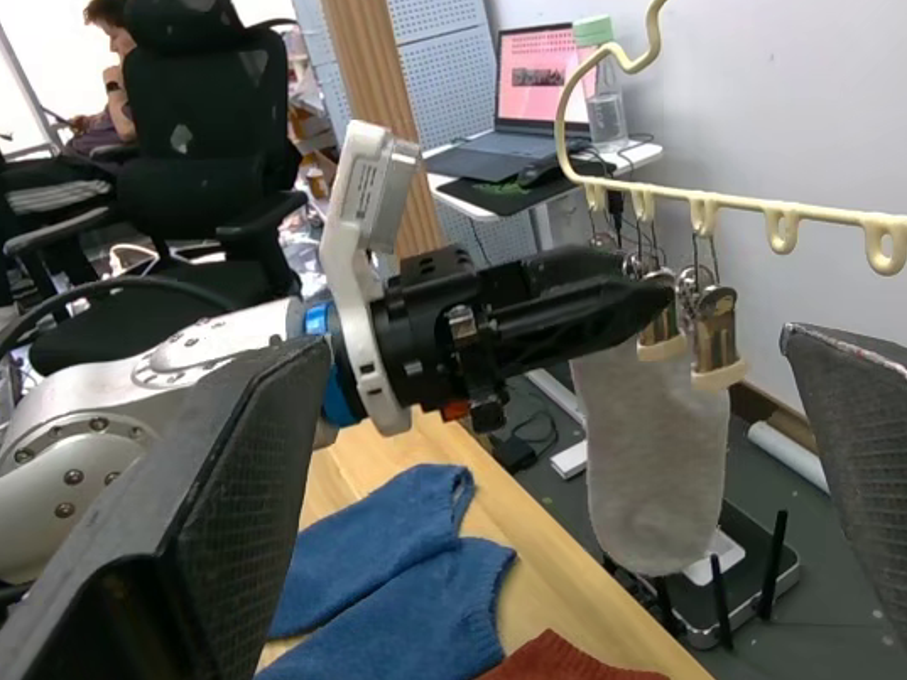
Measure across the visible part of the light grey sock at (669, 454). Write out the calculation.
Real size: about 7.8 cm
Edge pixels: (587, 465), (725, 448)
Apparent size = sqrt((725 - 587)^2 + (465 - 448)^2) = 139 px
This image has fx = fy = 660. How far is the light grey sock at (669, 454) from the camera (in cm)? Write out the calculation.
Distance = focal length * real size / apparent size = 660 * 7.8 / 139 = 37.0 cm
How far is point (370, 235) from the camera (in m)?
0.252
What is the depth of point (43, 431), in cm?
22.8
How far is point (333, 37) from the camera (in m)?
0.518
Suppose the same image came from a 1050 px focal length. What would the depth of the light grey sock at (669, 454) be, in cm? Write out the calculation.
Distance = focal length * real size / apparent size = 1050 * 7.8 / 139 = 58.9 cm
